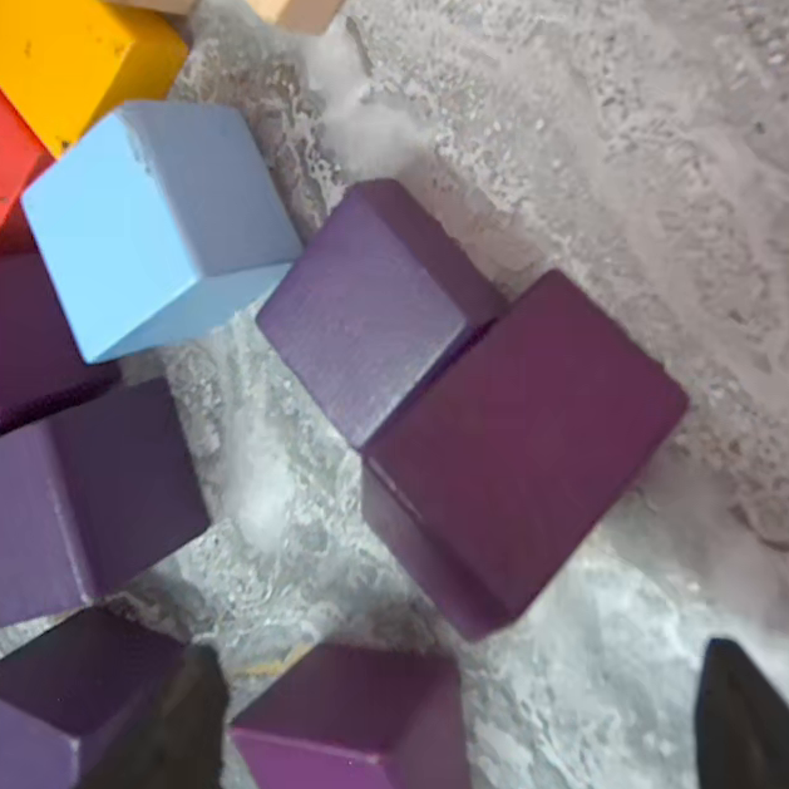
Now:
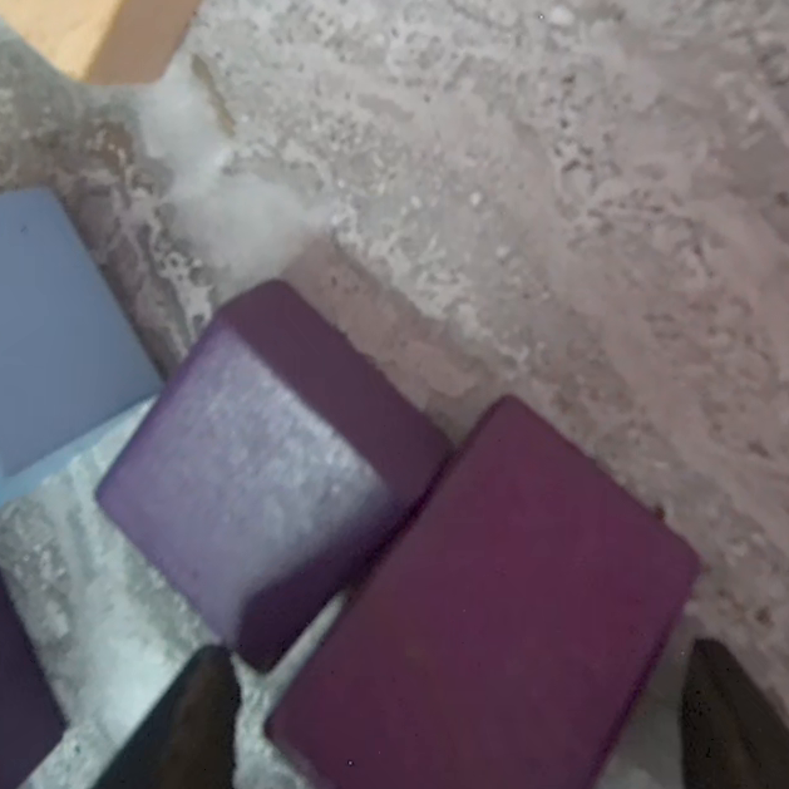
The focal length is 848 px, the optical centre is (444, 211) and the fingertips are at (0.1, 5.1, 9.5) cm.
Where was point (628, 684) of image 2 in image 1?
[622, 470]
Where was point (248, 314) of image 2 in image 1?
[374, 194]
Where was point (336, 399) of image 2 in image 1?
[430, 257]
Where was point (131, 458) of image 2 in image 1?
[283, 291]
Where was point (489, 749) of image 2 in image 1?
[519, 494]
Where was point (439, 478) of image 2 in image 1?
[498, 318]
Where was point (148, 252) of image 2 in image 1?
[303, 159]
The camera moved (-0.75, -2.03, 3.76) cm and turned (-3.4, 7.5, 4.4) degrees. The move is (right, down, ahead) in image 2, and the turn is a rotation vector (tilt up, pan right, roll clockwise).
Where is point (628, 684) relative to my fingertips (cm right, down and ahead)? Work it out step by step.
Same point in image 1: (622, 470)
Lens distortion: small
Corrected for the turn = (622, 470) rotated by (3.4, -7.5, -4.4) degrees = (523, 402)
Disparity in y = 402 - 684 = -282 px
Pixels from centre = 402 - 211 = 191 px
Depth = (focal length * move down - pixels from centre * move ahead) / disparity = (848 * (-2.03) - 191 * 3.76) / (-282) = (-1721.44 - 718.16) / (-282) = -2439.6 / (-282) = 8.7 cm
Right of the camera: about 1.9 cm
Down from the camera: about 4.5 cm
Offset = (right, down, depth) - fingertips = (1.9, 4.5, 8.7) - (0.1, 5.1, 9.5) = (1.8, -0.6, -0.8) cm
Between the fingers? yes
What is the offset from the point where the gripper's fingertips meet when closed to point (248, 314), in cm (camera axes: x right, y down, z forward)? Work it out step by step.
Same point in image 1: (374, 194)
Lens distortion: small
Corrected for the turn = (374, 194) rotated by (3.4, -7.5, -4.4) degrees = (257, 153)
Disparity in y = 153 - 314 = -161 px
Pixels from centre = 153 - 211 = -58 px
Depth = (focal length * move down - pixels from centre * move ahead) / disparity = (848 * (-2.03) - (-58) * 3.76) / (-161) = (-1721.44 - (-218.08)) / (-161) = -1503.36 / (-161) = 9.3 cm
Right of the camera = (x - centre x) * depth / focal length = (248 - 444) * 9.3 / 848 = -2.1 cm
Down from the camera = (y - centre y) * depth / focal length = (314 - 211) * 9.3 / 848 = 1.1 cm
Offset = (right, down, depth) - fingertips = (-2.1, 1.1, 9.3) - (0.1, 5.1, 9.5) = (-2.2, -4.0, -0.2) cm
Between the fingers? no
